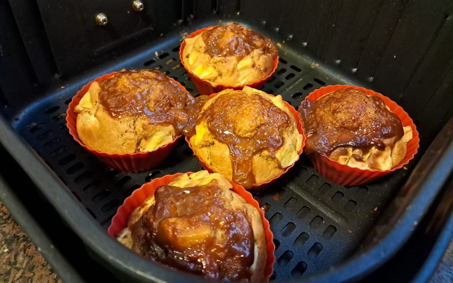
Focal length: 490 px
- How wide is the red silicone baking cup at (286, 169), so I know how far to open the claw in meters? Leave out the unit.
= 0.065
- the depth at the red silicone baking cup at (286, 169) in meters? Leave out the unit.
= 0.283
- How much length does the caramel-topped muffin at (132, 112) have in meters? Leave out the unit.
= 0.070
